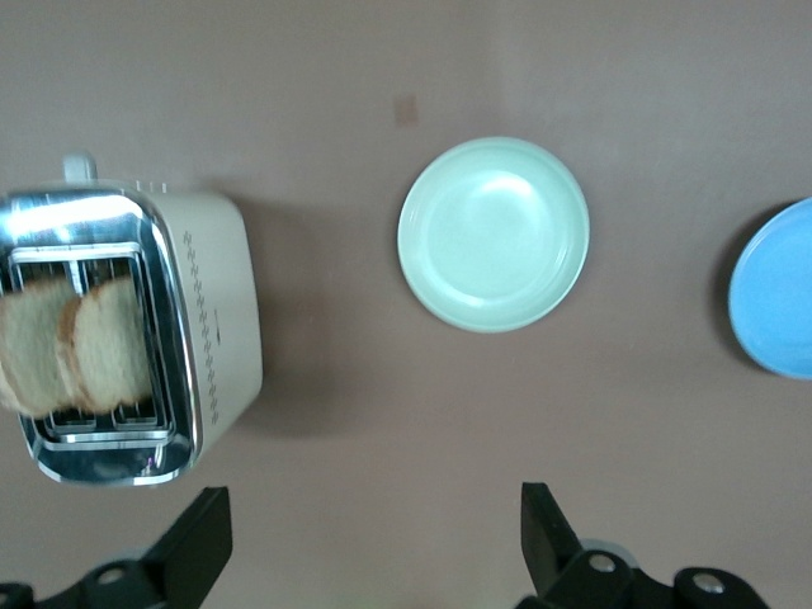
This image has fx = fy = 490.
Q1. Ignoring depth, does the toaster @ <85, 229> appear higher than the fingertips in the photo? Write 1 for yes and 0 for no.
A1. 1.

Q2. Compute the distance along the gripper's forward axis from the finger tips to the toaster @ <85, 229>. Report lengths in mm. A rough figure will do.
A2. 213 mm.

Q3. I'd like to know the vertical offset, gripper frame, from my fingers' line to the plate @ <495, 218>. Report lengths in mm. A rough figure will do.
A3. Up 127 mm.

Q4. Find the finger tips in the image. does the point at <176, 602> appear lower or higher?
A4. Lower.

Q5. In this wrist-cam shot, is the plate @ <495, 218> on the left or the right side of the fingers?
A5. Right.

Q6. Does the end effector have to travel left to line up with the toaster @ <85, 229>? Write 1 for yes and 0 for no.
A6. 1

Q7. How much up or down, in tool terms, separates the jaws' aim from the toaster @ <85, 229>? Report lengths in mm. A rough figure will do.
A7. Up 105 mm.

